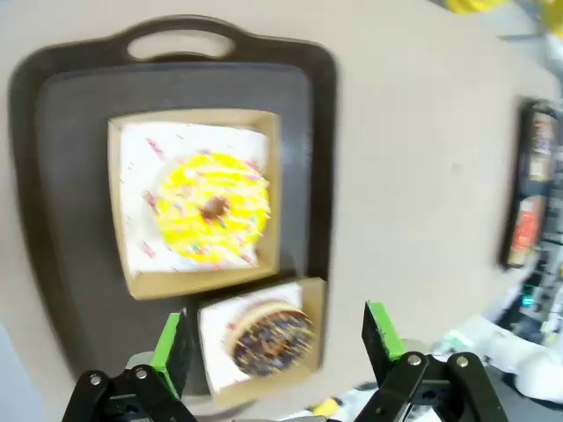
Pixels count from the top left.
Now find how far the spot at (165, 304) is from the spot at (292, 88). I need it in cm. Digits only.
Answer: 24.1
In three-dimensional space, how far apart are the spot at (34, 389) and the spot at (155, 274)? I need it in cm. Digits only.
Answer: 22.2
Give me the range from the camera to the spot at (155, 274). I need it in cm. Digits only.
Answer: 26.1
In this photo, does the spot at (406, 90) lie less than 50 centimetres from the point the shot was taken from? Return a boolean.
Answer: true
